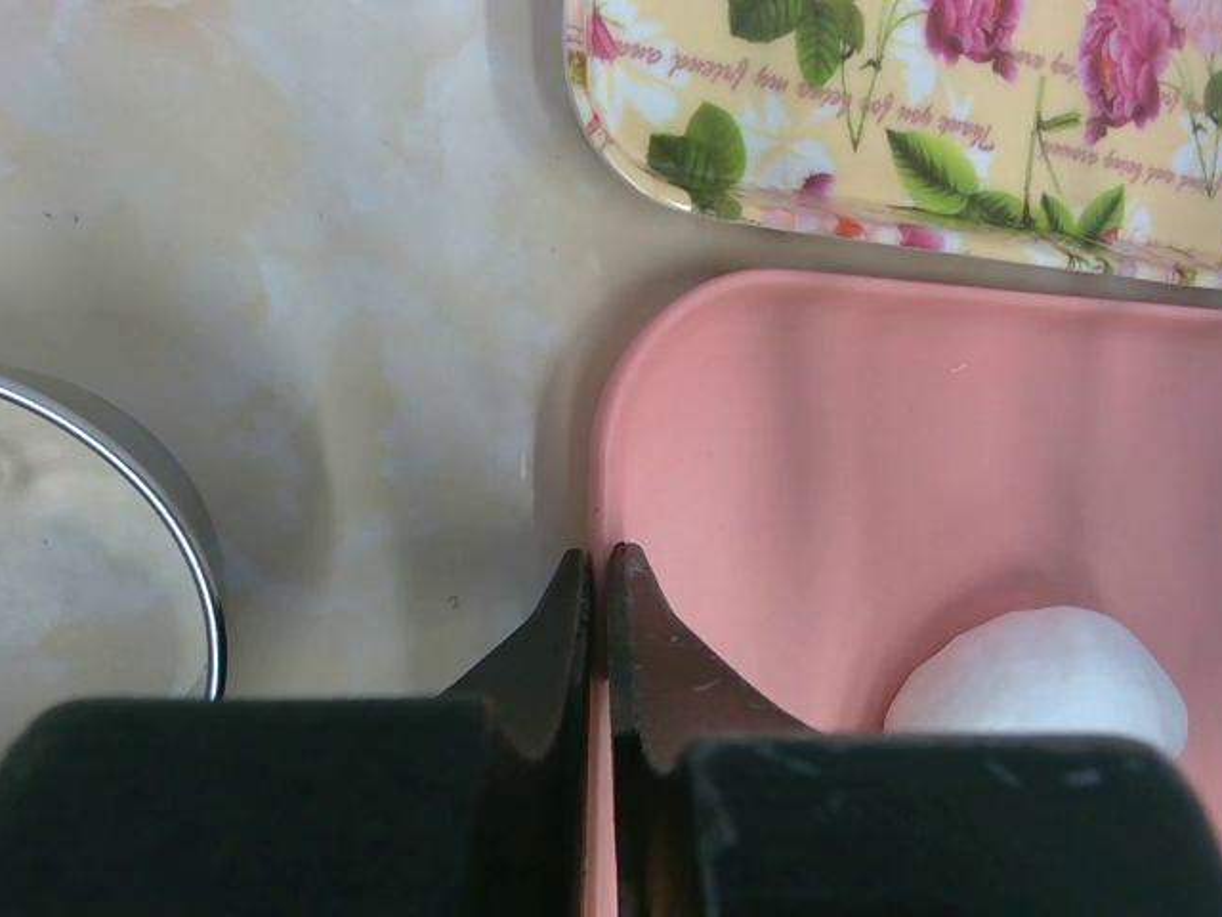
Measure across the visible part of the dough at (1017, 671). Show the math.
Real size ≈ 5.7 cm
Opposite edges: (925, 663), (1174, 686)
Size in pixels = √((1174 - 925)² + (686 - 663)²) = 250 px
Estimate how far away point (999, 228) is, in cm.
17.5
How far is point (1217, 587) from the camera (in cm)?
21.6
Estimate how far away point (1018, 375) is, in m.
0.18
